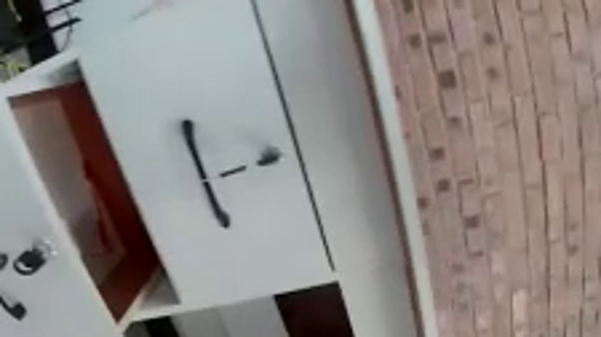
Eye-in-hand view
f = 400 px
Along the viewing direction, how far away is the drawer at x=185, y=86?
Approximately 36.2 centimetres.
